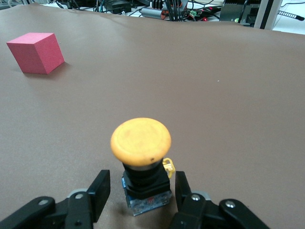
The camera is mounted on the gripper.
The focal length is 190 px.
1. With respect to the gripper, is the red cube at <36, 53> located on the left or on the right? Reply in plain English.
To line up with the red cube at <36, 53>, the gripper must shift left.
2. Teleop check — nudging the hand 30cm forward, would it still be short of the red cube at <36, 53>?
no
